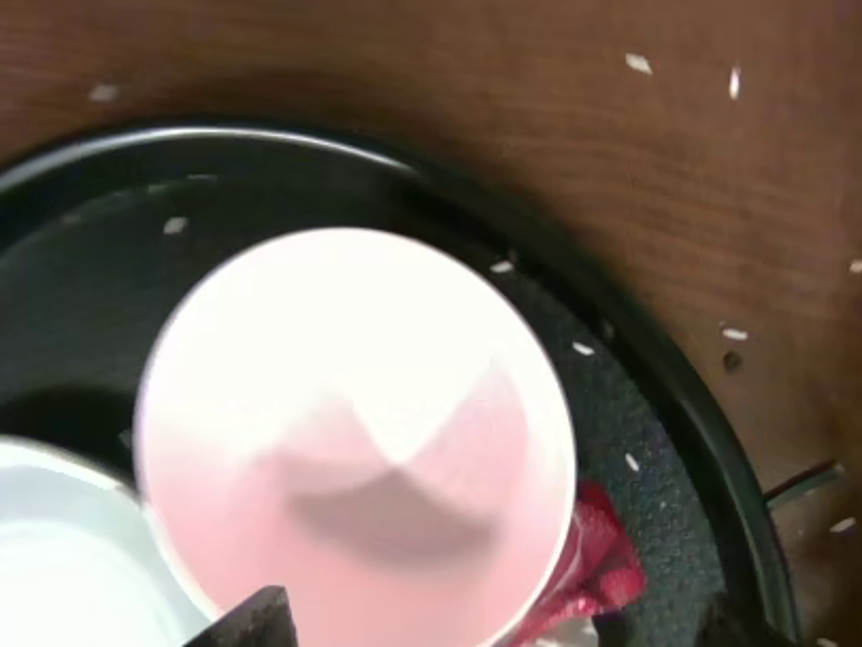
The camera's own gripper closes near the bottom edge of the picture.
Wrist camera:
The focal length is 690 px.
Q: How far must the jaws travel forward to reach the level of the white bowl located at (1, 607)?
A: 0.130 m.
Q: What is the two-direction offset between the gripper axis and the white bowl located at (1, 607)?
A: Left: 0.188 m, then down: 0.121 m.
